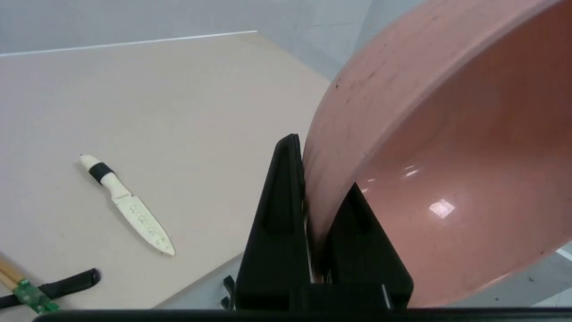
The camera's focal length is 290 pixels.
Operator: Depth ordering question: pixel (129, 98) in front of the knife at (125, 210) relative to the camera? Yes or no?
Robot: no
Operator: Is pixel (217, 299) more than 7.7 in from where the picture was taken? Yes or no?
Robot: yes
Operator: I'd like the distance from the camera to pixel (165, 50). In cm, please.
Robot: 65.8 cm
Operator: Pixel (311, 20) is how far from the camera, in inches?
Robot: 37.9 in
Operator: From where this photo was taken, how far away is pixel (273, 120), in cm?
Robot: 57.8 cm
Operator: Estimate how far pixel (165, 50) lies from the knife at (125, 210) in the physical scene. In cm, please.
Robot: 44.4 cm
